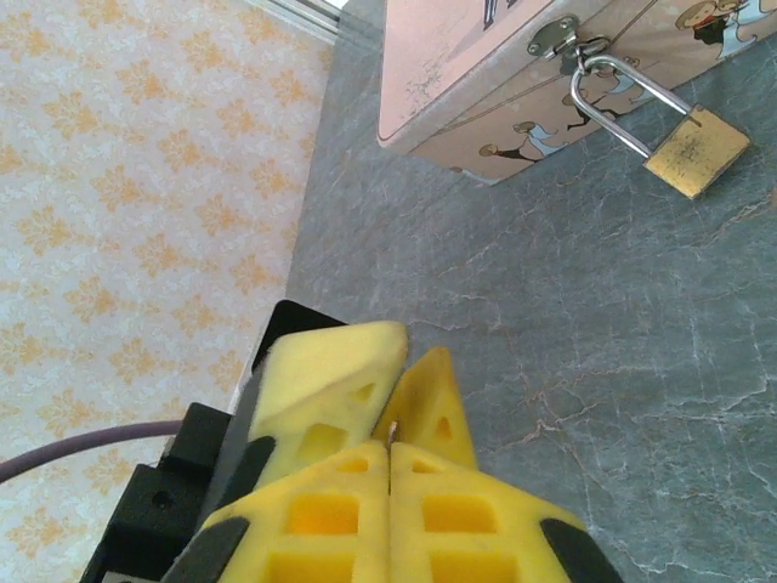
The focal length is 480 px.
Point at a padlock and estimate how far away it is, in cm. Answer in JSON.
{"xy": [702, 146], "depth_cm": 18.9}
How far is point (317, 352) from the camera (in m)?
0.11
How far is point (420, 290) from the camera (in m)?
0.37
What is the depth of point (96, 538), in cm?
59.4
